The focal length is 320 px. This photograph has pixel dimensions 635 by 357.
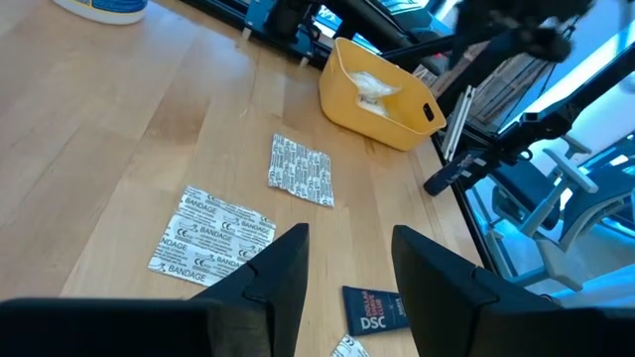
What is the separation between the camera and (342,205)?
0.390 meters

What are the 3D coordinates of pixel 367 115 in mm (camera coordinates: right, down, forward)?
(70, -98, 478)

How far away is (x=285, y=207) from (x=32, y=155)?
213 millimetres

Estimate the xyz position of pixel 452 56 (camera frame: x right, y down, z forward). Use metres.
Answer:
(0.170, -0.161, 0.408)

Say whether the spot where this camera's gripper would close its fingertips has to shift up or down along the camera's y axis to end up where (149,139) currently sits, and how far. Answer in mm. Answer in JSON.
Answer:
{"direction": "up", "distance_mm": 60}

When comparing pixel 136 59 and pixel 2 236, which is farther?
pixel 136 59

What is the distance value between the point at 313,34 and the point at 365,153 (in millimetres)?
260

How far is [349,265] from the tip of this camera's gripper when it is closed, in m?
0.238

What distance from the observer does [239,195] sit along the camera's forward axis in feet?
1.050

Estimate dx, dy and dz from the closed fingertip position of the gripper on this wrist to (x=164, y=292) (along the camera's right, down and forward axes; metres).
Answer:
(-0.123, 0.061, 0.122)

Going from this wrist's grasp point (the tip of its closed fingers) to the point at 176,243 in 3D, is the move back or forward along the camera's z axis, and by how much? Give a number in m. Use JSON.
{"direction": "forward", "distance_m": 0.149}

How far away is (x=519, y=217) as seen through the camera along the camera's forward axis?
62.10 inches

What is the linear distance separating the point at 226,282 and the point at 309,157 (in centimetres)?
35.4

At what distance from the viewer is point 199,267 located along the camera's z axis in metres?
0.255

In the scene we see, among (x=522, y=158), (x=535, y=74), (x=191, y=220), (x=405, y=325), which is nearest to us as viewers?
(x=191, y=220)

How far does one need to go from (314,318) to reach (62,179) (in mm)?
229

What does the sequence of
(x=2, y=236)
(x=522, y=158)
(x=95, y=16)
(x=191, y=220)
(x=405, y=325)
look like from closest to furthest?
(x=2, y=236)
(x=191, y=220)
(x=405, y=325)
(x=95, y=16)
(x=522, y=158)

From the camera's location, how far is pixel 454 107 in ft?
2.106

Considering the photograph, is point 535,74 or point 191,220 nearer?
point 191,220

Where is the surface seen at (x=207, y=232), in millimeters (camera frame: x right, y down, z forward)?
(-97, 44, 278)

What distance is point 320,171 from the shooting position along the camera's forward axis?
408 mm

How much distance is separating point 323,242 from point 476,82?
18.91 inches

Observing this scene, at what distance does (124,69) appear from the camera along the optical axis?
1.134 ft

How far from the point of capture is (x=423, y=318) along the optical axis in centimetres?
8.1

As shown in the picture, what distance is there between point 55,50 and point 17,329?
39.0 centimetres

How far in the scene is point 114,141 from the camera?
0.287m

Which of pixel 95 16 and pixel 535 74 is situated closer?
pixel 95 16
